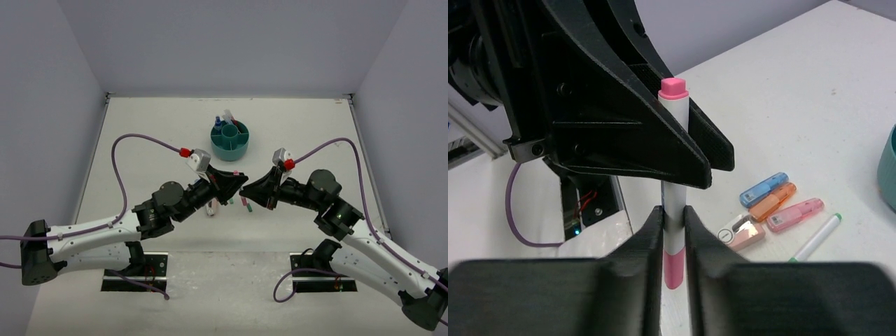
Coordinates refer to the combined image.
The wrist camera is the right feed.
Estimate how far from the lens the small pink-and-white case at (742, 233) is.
39.0cm.

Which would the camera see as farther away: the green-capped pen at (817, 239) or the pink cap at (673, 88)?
The green-capped pen.

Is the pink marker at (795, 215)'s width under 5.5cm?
Yes.

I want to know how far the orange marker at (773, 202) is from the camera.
41.6cm.

